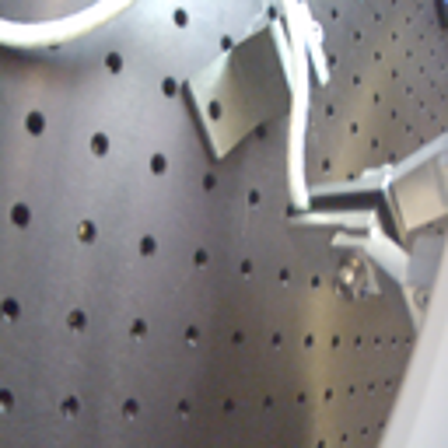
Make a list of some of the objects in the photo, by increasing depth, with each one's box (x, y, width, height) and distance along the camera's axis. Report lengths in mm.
- white cable: [0, 0, 133, 49]; 103 mm
- metal bracket: [182, 21, 108, 140]; 159 mm

